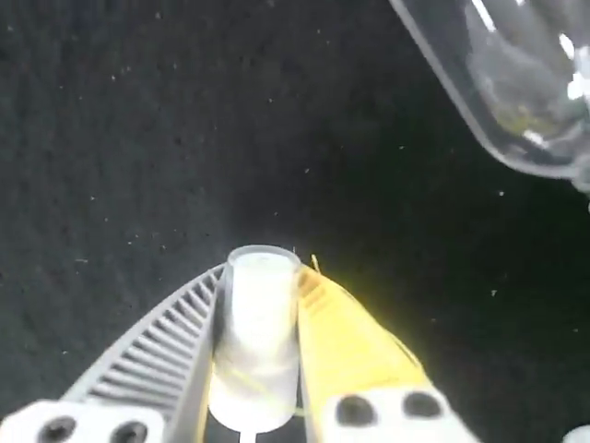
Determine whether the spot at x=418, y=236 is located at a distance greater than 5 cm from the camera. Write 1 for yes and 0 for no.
1
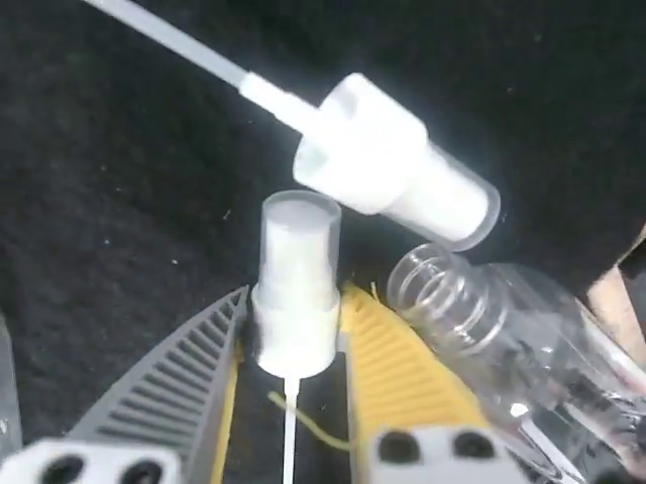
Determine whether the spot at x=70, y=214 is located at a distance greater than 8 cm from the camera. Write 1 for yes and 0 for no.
1
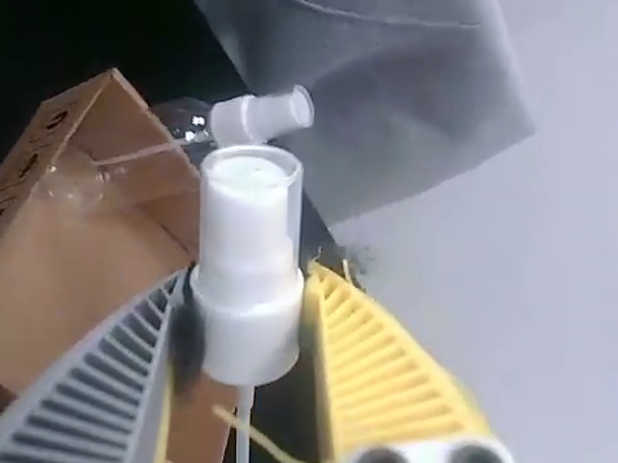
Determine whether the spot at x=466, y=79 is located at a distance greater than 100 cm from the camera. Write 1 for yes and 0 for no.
0
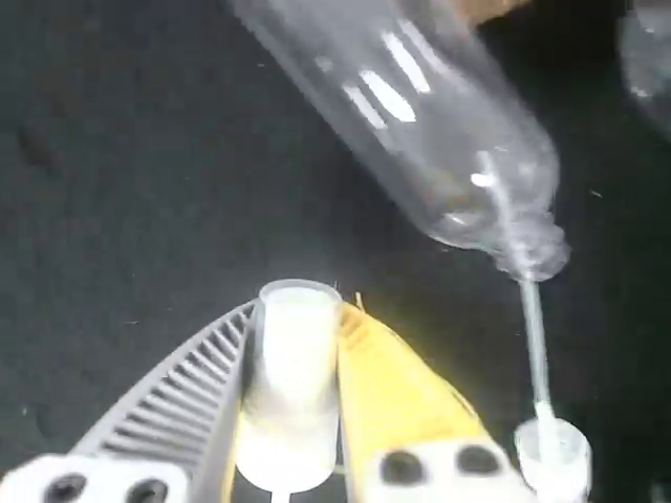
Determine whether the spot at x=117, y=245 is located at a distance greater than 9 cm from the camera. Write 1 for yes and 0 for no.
1
